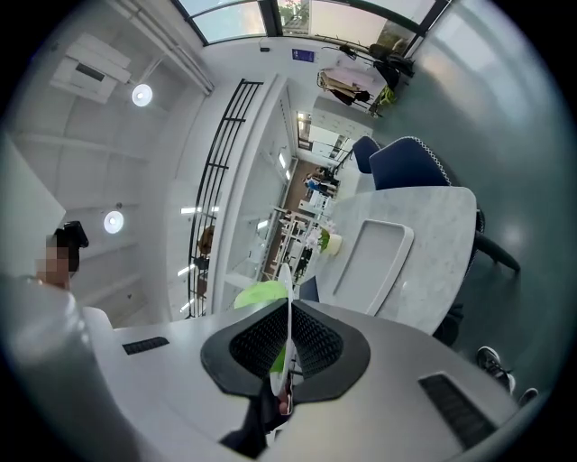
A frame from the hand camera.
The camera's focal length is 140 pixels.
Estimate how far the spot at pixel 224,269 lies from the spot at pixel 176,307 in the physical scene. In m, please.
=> ~4.54 m
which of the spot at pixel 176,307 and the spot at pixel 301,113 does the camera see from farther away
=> That would be the spot at pixel 176,307.
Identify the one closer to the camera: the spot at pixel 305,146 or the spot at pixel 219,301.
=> The spot at pixel 219,301 is in front.
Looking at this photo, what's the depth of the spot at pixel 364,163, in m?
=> Maybe 0.82 m.
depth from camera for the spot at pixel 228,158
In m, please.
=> It's about 2.91 m away.
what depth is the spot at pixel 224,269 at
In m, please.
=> About 3.25 m from the camera.
